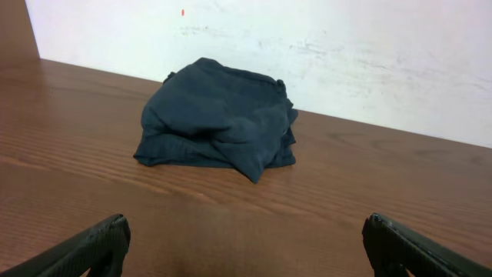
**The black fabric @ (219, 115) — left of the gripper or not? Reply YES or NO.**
YES

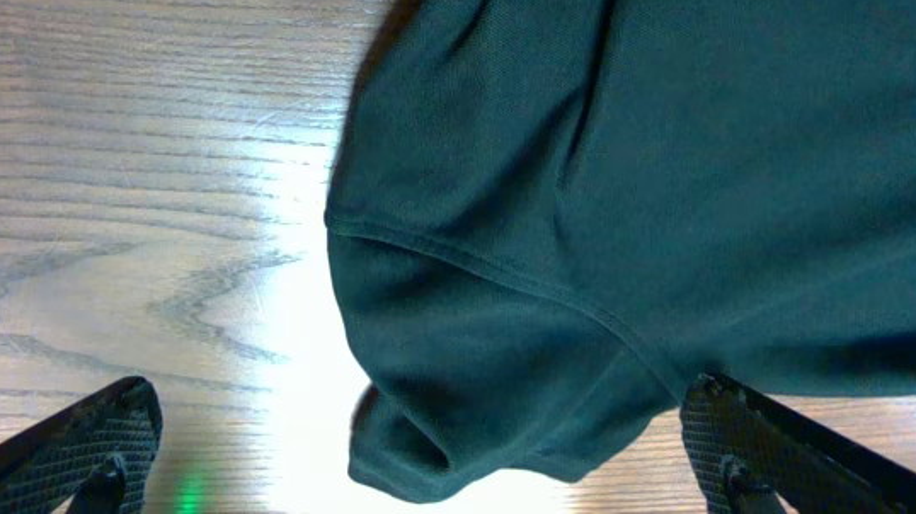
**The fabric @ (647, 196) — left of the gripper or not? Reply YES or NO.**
NO

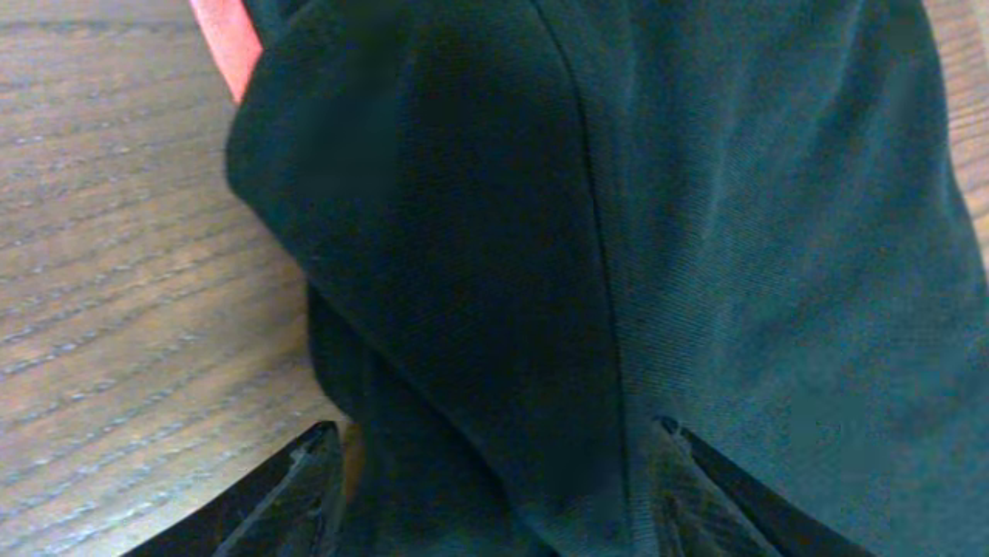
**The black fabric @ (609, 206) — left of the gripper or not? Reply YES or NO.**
NO

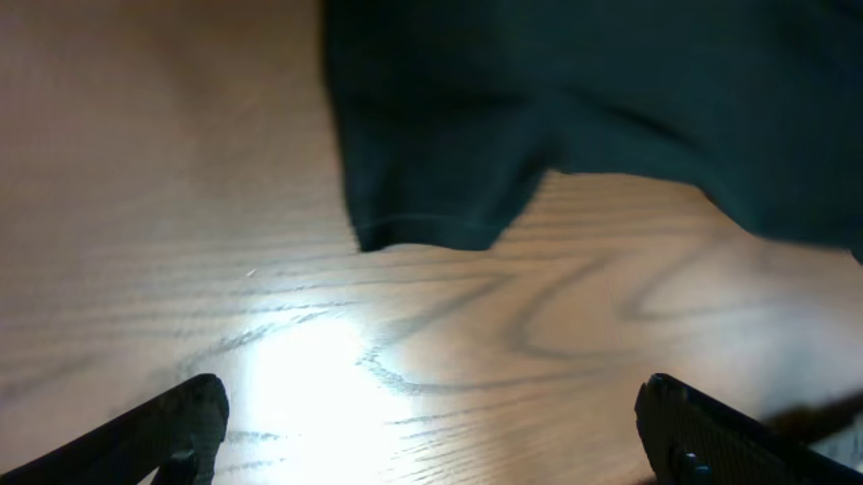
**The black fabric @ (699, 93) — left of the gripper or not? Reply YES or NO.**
NO

